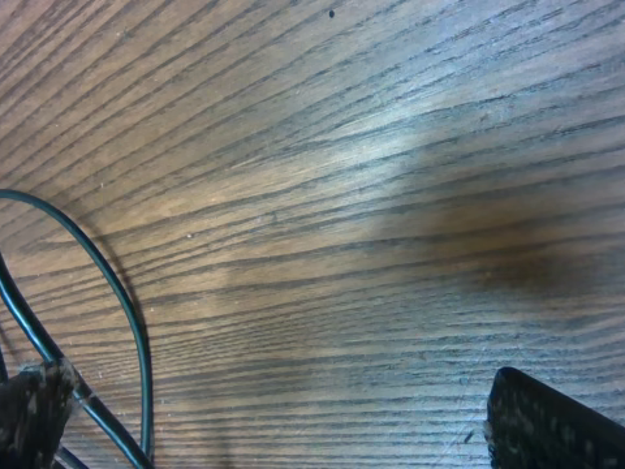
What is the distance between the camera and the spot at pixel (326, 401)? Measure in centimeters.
15.3 centimeters

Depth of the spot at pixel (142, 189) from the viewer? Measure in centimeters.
16.4 centimeters

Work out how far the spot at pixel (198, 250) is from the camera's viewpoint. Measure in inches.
6.3 inches

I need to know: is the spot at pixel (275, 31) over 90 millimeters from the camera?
yes

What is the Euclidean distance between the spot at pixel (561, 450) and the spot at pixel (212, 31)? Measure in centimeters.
14.9 centimeters

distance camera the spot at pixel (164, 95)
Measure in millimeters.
154 millimeters

